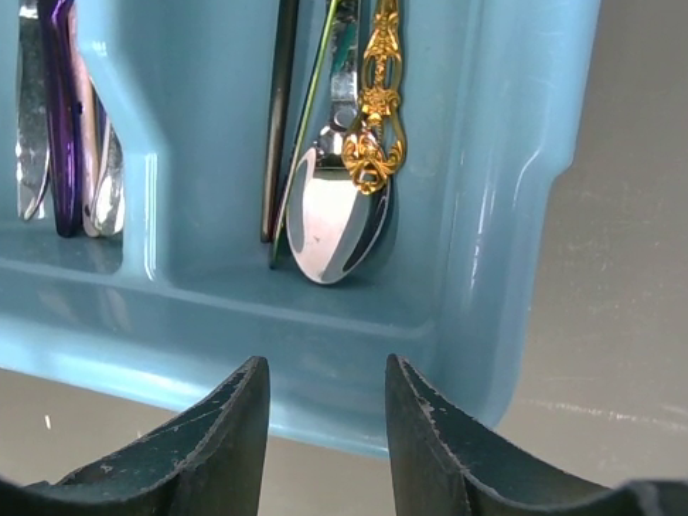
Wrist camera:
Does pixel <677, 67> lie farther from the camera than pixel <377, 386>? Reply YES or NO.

YES

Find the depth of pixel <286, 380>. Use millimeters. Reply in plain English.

Measured from the camera, pixel <286, 380> is 162mm away.

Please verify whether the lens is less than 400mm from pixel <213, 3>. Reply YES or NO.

YES

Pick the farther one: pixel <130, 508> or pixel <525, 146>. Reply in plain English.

Between pixel <130, 508> and pixel <525, 146>, the greater distance from the camera belongs to pixel <525, 146>.

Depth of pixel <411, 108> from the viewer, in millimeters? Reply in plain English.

Relative to the camera, pixel <411, 108> sits at a depth of 215mm.

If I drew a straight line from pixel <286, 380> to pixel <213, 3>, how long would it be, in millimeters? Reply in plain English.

The straight-line distance between pixel <286, 380> and pixel <213, 3> is 141mm.

